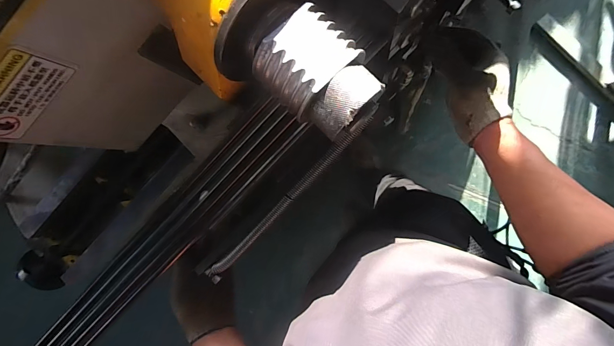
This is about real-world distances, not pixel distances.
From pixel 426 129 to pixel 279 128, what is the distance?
114.5cm

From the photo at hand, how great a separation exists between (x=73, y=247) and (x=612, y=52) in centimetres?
213.2

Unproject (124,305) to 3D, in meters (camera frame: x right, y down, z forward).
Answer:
(-0.232, 0.169, 0.413)

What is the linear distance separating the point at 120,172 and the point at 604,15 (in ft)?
6.32

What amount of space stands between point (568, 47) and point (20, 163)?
2.04m

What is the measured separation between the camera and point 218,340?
502 mm

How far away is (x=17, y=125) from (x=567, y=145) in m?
1.70

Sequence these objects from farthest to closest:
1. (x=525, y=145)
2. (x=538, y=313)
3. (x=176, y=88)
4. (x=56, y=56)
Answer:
(x=176, y=88) → (x=525, y=145) → (x=56, y=56) → (x=538, y=313)

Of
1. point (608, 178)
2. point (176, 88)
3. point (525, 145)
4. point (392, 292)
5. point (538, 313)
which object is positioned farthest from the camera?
point (608, 178)

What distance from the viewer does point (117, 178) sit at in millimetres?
1018

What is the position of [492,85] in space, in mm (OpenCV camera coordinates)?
(222, -104, 390)

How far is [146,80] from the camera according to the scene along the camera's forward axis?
475mm

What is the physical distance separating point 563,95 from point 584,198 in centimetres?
125.9

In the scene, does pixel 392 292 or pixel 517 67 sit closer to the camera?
pixel 392 292

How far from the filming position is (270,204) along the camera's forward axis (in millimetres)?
405

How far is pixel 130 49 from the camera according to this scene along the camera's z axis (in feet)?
1.37

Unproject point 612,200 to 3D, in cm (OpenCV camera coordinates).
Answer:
(125.5, 11.2, 133.7)

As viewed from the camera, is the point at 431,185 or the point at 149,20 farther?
the point at 431,185

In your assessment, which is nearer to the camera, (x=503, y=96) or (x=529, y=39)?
(x=503, y=96)

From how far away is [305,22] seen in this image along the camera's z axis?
11.24 inches

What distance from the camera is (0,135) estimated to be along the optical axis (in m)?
0.38

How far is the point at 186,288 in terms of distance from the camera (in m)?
0.52

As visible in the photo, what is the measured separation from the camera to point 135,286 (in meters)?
0.41
